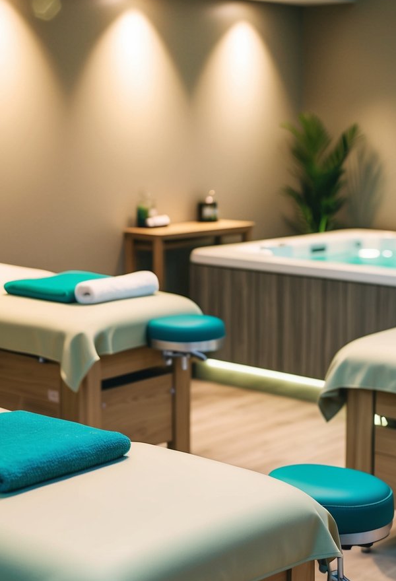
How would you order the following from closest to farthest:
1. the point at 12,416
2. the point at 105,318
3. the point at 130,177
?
the point at 12,416
the point at 105,318
the point at 130,177

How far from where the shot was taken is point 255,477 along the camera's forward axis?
184 centimetres

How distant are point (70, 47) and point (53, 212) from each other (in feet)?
2.50

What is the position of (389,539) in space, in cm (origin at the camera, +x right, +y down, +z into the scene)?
(59, 77, 304)

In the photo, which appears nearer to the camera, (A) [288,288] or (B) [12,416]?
(B) [12,416]

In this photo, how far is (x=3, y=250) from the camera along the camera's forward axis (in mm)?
4466

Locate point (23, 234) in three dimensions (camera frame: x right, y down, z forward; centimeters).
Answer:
(-79, -26, 453)

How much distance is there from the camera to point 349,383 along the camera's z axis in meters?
2.94

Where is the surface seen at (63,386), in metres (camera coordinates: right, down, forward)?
(-0.43, 0.31, 3.16)

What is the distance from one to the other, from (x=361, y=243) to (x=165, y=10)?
163cm

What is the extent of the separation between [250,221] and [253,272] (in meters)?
1.05

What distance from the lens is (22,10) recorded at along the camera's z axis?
4399 mm

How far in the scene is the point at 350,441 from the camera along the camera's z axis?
2997 mm

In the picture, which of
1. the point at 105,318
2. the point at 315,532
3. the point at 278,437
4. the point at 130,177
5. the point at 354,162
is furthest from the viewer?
the point at 354,162

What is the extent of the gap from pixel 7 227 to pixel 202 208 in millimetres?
1193

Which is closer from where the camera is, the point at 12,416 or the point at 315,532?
the point at 315,532

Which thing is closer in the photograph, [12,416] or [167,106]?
[12,416]

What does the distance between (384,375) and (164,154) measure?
255 cm

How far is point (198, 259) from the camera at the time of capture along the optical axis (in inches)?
189

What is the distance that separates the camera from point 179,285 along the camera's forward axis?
530 centimetres

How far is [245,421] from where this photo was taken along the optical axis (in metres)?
4.24

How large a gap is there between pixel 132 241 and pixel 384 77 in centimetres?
184

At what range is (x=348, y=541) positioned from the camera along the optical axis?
2.07 metres
